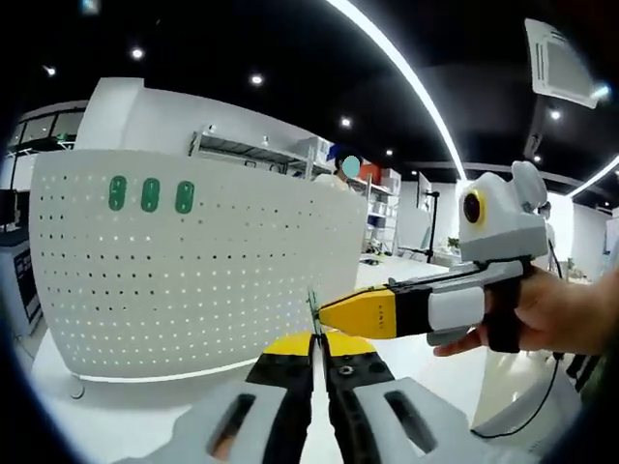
In three-dimensional space, how far apart are point 414,97 and point 339,114? No need to be exact.
Answer:
A straight line from point 414,97 to point 339,114 would be 1.4 meters long.
Tell me the distance between point 305,191 and point 378,224. No need to be exact.
Answer:
Taking depth into account, point 305,191 and point 378,224 are 4.2 meters apart.
Along the viewing direction, how far away is point 263,156? No need to be exact.
Answer:
The z-distance from the camera to point 263,156 is 2.6 meters.
